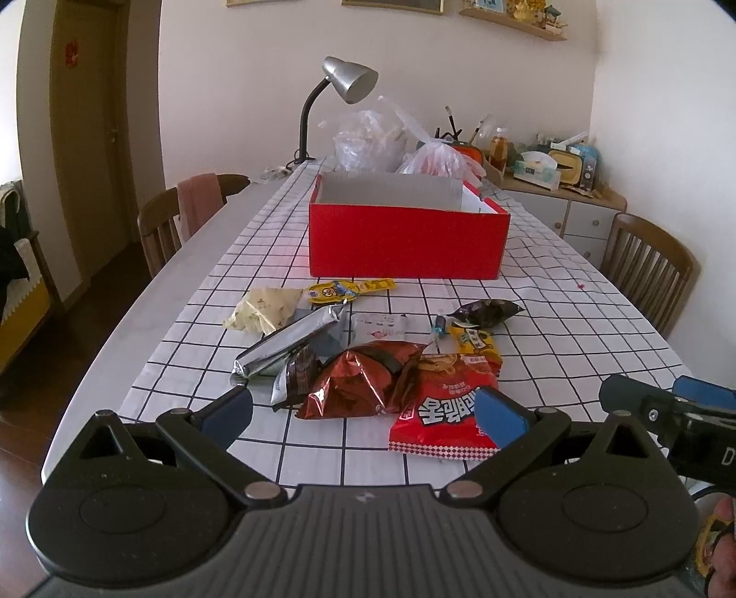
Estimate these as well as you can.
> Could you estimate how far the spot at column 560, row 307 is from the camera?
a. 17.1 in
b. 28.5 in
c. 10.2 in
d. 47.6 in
a
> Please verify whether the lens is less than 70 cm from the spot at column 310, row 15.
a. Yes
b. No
b
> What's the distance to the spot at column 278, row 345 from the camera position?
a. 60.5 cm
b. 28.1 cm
b
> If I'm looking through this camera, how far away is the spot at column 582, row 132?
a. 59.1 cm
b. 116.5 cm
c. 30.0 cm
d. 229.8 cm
b
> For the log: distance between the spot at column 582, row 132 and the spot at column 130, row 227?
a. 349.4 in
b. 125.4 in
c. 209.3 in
b
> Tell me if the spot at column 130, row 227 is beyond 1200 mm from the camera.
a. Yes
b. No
a
